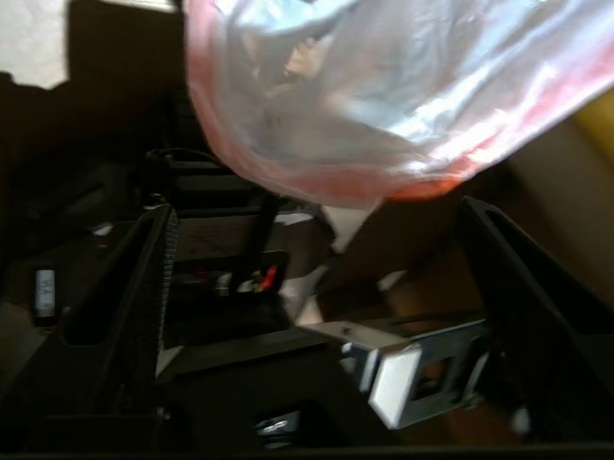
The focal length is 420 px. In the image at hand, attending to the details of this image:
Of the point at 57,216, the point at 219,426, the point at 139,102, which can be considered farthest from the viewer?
the point at 139,102

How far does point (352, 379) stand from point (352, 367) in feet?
0.177

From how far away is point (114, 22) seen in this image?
49.5cm

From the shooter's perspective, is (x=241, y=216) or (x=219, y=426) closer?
(x=219, y=426)

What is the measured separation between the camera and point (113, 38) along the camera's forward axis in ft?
1.654

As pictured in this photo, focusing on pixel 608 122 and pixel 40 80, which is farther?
pixel 608 122

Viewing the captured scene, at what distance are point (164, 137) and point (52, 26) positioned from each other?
0.175m

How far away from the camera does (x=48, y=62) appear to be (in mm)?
490

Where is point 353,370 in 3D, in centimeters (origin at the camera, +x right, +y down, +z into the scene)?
(4.8, 14.8, 43.9)

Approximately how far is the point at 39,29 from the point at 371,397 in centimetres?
56.1

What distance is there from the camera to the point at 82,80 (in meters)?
0.518

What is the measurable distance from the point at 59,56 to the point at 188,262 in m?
0.298

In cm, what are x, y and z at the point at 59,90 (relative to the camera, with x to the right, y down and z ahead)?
(-31.8, -18.0, 51.5)

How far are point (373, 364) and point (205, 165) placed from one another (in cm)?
28.6

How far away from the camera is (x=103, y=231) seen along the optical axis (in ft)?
1.333

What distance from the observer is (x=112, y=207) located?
415mm

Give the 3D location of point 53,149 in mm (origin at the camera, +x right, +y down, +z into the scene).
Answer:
(-358, -114, 564)

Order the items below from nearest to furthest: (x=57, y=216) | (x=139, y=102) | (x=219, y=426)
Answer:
(x=219, y=426), (x=57, y=216), (x=139, y=102)

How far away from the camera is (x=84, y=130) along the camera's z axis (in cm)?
56.1

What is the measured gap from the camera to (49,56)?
48.5 centimetres

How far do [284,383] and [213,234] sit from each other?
190 millimetres

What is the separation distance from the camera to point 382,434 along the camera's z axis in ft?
1.116

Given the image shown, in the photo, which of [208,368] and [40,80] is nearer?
[208,368]
